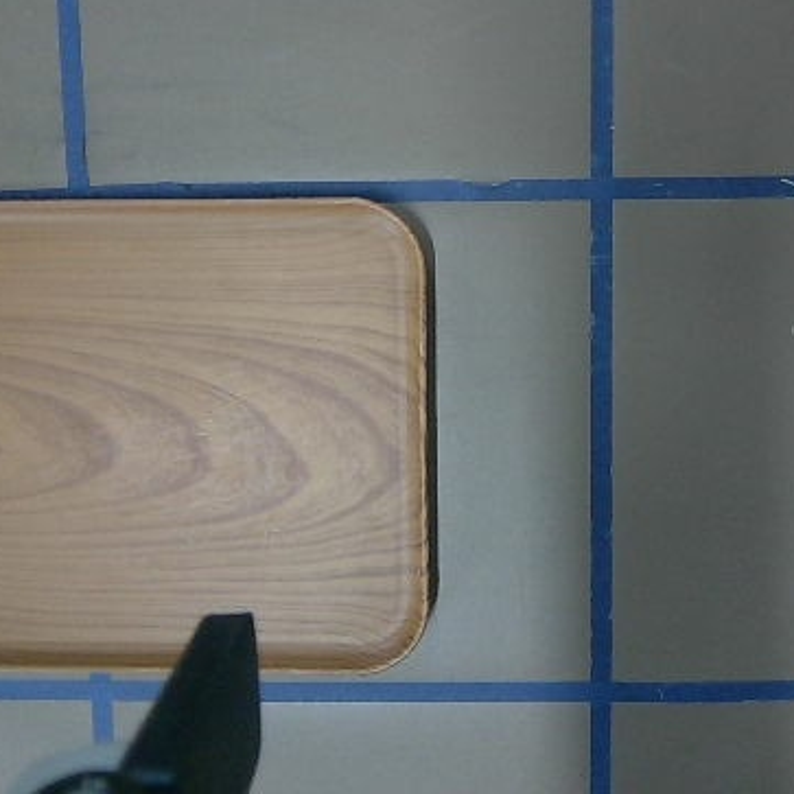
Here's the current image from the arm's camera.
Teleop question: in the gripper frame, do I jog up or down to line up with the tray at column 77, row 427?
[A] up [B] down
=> B
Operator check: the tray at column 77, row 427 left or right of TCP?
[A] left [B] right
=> A
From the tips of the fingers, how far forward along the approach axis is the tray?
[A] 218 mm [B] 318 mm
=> B
